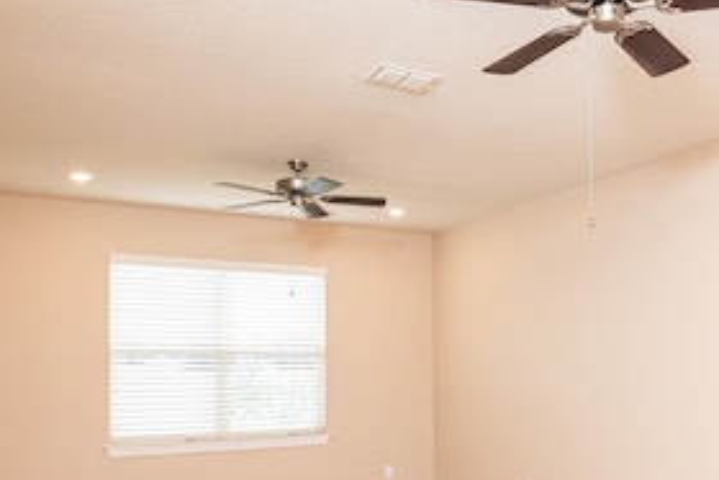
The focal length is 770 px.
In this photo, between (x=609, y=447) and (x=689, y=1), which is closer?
(x=689, y=1)

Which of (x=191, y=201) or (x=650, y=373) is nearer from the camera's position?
(x=650, y=373)

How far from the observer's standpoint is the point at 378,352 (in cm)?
717

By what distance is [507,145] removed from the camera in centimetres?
461

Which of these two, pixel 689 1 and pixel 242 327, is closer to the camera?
pixel 689 1

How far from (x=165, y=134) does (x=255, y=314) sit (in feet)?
8.18

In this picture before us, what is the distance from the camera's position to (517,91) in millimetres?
3741

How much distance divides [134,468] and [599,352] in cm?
373

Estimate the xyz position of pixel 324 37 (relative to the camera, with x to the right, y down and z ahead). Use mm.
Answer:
(-110, -781, 3274)

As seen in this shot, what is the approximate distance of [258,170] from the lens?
542cm

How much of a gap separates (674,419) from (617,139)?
173 centimetres

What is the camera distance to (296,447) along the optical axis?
22.1ft

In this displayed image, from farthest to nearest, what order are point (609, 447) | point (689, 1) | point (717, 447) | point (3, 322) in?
point (3, 322)
point (609, 447)
point (717, 447)
point (689, 1)

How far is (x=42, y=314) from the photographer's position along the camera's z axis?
620 centimetres

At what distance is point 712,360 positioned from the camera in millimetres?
4175

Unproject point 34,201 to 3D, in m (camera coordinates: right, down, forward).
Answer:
(-2.34, -0.23, 6.33)

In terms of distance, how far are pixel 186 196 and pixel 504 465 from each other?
3256 millimetres

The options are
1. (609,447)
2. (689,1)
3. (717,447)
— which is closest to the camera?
(689,1)

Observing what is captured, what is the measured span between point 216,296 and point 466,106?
3.42m

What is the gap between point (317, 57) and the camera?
11.4 feet

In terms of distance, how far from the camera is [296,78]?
12.2 ft

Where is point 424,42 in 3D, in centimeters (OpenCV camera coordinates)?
(29, -78, 327)

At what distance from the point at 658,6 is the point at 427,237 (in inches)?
210
